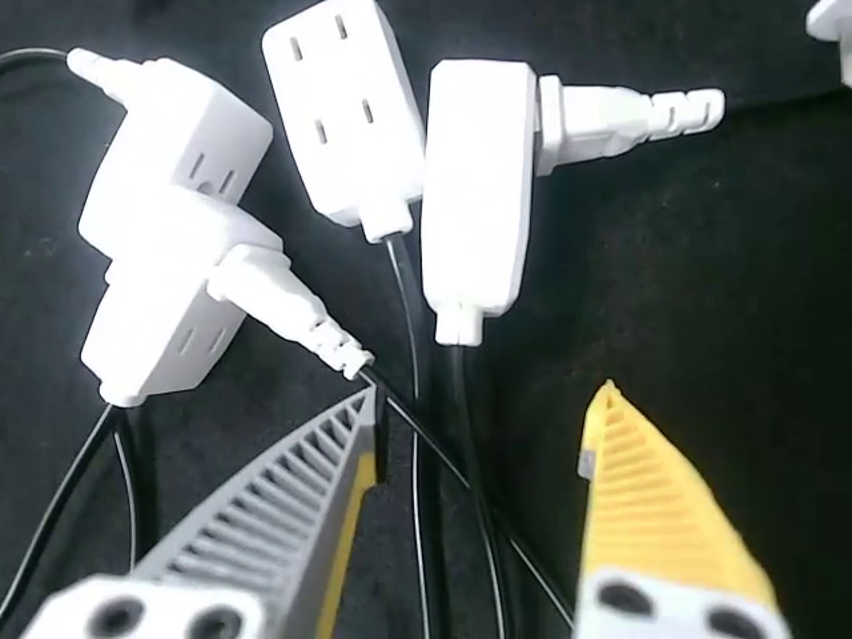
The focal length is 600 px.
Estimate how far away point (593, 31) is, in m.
0.14
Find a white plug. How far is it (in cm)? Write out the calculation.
Location: (341, 85)
Opposite edges: (289, 140), (414, 101)
Apparent span = sqrt((414 - 289)^2 + (140 - 101)^2) = 131 px
Actual span ≈ 3.1 cm
Distance = focal length * actual span / apparent span = 600 * 3.1 / 131 = 14.2 cm
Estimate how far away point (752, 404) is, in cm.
12.4
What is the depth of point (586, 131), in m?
0.12
